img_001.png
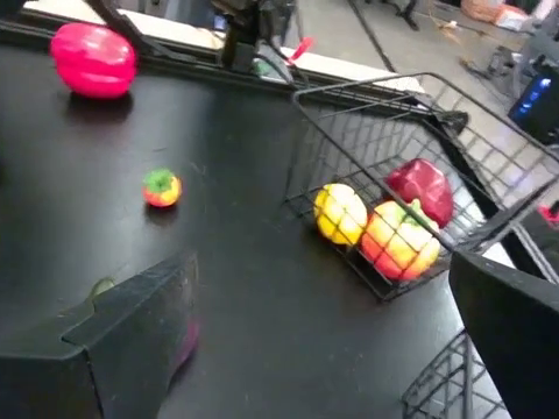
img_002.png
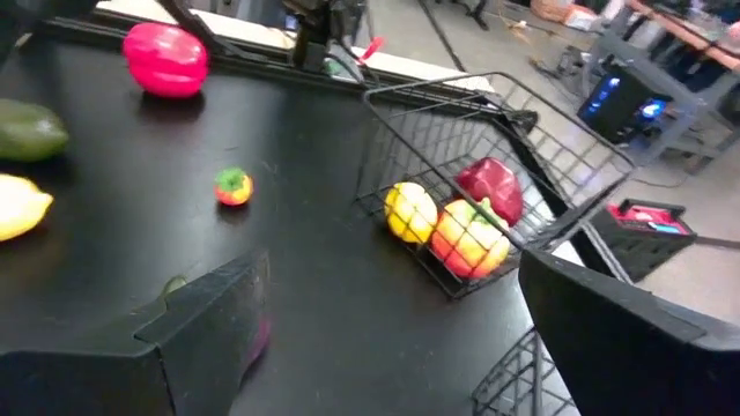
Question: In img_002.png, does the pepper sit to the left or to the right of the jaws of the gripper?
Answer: right

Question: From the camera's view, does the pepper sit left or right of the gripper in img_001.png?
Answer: right

